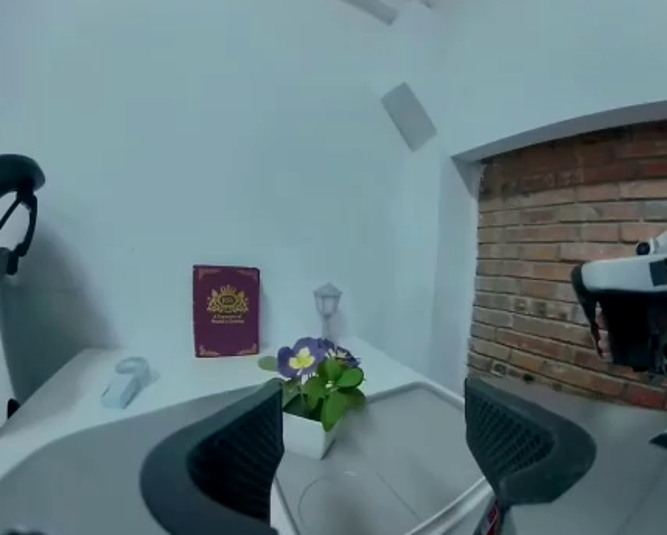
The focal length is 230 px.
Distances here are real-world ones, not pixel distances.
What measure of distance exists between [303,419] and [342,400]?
5.0 centimetres

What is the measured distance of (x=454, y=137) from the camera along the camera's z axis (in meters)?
0.677

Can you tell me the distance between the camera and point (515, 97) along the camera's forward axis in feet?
1.520

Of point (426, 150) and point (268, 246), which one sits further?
point (426, 150)

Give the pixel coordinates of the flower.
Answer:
(316, 389)

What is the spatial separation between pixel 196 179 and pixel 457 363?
101.3 centimetres

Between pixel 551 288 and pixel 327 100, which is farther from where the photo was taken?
pixel 327 100

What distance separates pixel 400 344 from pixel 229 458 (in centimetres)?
83.8

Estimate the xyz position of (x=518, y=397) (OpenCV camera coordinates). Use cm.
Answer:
(5.5, 4.0, 5.2)

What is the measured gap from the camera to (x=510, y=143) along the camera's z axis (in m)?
0.536

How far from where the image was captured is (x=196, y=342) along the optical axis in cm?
52.1

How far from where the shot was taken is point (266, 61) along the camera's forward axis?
23.22 inches

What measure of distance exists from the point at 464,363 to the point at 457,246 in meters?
0.450

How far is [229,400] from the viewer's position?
6.7 cm

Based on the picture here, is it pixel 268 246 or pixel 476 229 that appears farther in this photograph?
pixel 476 229

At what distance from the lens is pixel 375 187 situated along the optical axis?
757 mm

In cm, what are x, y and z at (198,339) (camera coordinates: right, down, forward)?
(-32.3, 16.7, 52.2)

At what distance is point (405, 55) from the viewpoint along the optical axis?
0.665m
